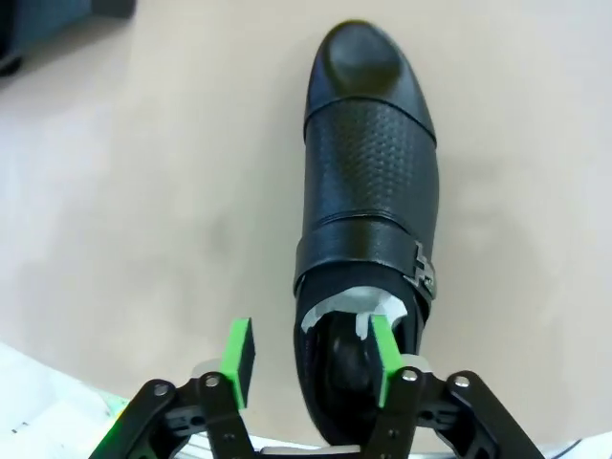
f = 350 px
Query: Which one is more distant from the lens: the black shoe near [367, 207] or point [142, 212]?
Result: point [142, 212]
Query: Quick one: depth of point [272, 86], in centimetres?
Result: ~24.4 centimeters
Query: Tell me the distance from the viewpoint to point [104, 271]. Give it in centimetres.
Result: ~30.6 centimeters
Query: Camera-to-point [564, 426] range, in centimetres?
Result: ~22.6 centimeters
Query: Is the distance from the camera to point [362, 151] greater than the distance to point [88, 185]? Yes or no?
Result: no
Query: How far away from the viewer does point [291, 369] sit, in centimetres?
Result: ~27.5 centimeters
